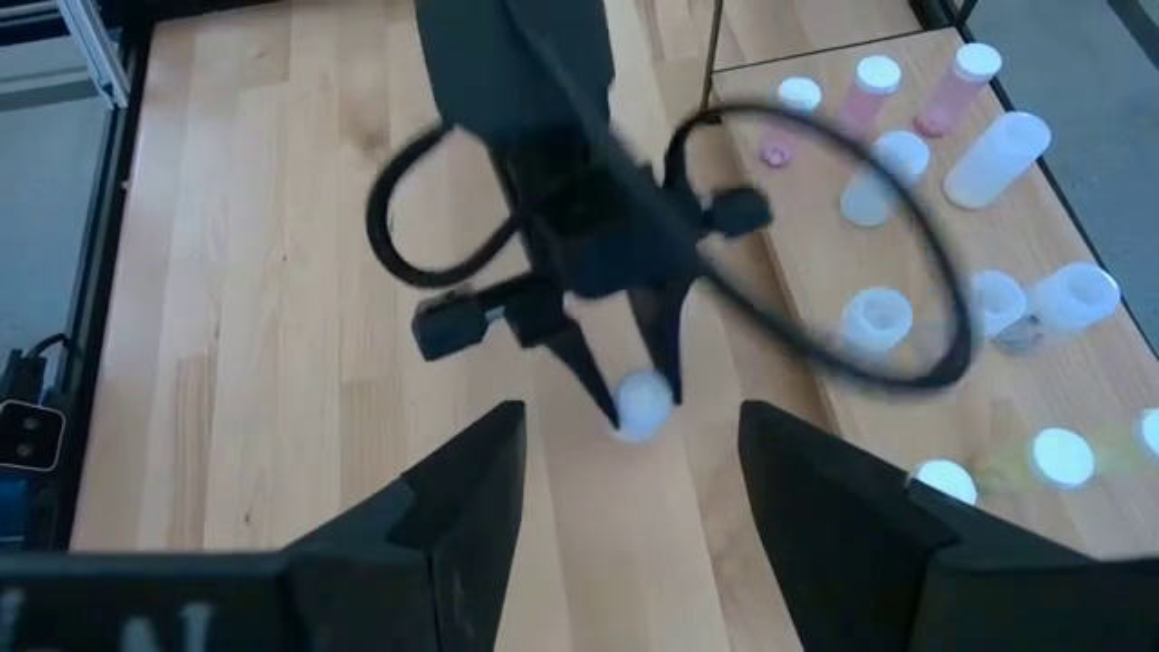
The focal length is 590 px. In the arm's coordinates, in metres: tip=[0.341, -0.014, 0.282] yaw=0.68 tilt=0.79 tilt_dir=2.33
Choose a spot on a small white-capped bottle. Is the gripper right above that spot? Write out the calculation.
Small white-capped bottle: pixel (1076, 296)
Spot straight below the gripper: (630, 535)
Error right in the picture: about 0.240 m
Error up in the picture: about 0.109 m
Picture right, in the arm's axes = (cos(yaw), sin(yaw)) = (cos(0.68), sin(0.68)) = (0.778, 0.629)
Picture up, in the arm's axes = (-sin(yaw), cos(yaw)) = (-0.629, 0.778)
Move = error right * picture right + error up * picture up = 0.240 * (0.778, 0.629) + 0.109 * (-0.629, 0.778) = (0.118, 0.236) m
Target = tip + move = (0.341, -0.014) + (0.118, 0.236) = (0.459, 0.222) m
Length of the move = sqrt(0.118^2 + 0.236^2) = 0.264 m
Lined up (within 0.02 m)? 0.264 >= 0.02, so no
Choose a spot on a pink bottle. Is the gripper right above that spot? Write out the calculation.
Pink bottle: pixel (975, 66)
Spot straight below the gripper: (630, 535)
Error right in the picture: about 0.227 m
Error up in the picture: about 0.268 m
Picture right, in the arm's axes = (cos(yaw), sin(yaw)) = (cos(0.68), sin(0.68)) = (0.778, 0.629)
Picture up, in the arm's axes = (-sin(yaw), cos(yaw)) = (-0.629, 0.778)
Move = error right * picture right + error up * picture up = 0.227 * (0.778, 0.629) + 0.268 * (-0.629, 0.778) = (0.008, 0.351) m
Target = tip + move = (0.341, -0.014) + (0.008, 0.351) = (0.349, 0.337) m
Length of the move = sqrt(0.008^2 + 0.351^2) = 0.351 m
Lined up (within 0.02 m)? 0.351 >= 0.02, so no
